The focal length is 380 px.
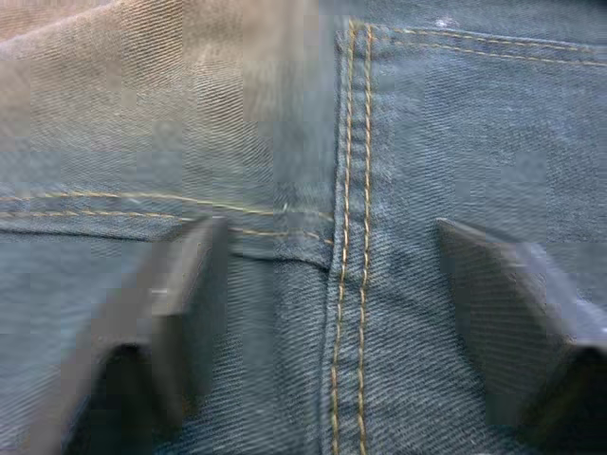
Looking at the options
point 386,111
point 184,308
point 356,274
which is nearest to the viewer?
point 184,308

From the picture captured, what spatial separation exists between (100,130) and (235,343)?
0.259ft

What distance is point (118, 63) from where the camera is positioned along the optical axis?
11.9 cm

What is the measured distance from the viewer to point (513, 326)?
0.225 feet

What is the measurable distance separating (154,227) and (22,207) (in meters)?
0.04

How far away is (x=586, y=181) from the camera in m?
0.11

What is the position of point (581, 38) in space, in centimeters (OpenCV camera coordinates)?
(10.6, -7.0, 13.7)

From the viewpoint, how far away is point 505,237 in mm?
81

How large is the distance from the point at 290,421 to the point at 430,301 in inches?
1.76

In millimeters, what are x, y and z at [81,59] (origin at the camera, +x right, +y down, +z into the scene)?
(-71, -54, 119)

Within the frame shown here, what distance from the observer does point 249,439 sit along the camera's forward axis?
0.07m

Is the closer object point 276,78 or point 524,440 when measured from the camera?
point 524,440

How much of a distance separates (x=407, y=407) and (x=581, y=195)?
81 millimetres

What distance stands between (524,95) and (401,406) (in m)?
0.11

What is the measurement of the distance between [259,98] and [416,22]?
71 millimetres

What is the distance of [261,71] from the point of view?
123 millimetres

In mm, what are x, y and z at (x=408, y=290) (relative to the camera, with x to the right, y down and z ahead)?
(27, 16, 95)

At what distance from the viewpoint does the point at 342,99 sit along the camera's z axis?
4.74 inches

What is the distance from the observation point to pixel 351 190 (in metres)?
0.11

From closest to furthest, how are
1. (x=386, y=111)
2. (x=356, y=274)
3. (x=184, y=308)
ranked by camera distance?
(x=184, y=308)
(x=356, y=274)
(x=386, y=111)

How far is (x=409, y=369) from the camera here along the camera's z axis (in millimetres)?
85

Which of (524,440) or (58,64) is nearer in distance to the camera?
(524,440)
